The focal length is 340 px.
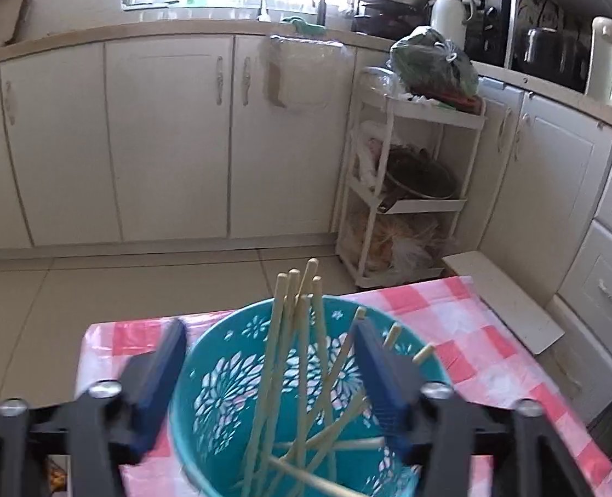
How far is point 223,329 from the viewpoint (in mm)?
167

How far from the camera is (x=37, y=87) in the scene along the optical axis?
0.666m

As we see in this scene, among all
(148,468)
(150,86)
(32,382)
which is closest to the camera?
(148,468)

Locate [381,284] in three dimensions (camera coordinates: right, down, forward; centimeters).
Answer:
(24.8, 11.7, 109.0)

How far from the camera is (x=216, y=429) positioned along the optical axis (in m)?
0.182

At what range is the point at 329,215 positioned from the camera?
4.008 feet

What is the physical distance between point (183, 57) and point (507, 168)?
0.981 m

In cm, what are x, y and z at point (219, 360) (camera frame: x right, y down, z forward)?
(-4.5, 6.1, 17.0)

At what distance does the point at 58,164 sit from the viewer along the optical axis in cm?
82.2

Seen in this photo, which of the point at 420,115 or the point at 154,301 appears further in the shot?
the point at 154,301

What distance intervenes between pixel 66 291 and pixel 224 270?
1.828 ft

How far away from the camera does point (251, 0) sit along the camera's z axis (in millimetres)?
1193

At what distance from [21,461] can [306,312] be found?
15.5 centimetres

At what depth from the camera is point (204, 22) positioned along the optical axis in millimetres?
742

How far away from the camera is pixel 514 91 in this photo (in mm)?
763

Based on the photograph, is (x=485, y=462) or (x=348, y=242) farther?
(x=348, y=242)

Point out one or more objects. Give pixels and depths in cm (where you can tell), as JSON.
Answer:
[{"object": "teal basket", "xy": [215, 484]}, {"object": "white tiered trolley", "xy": [412, 188], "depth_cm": 99.6}]

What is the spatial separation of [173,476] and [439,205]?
3.247 ft
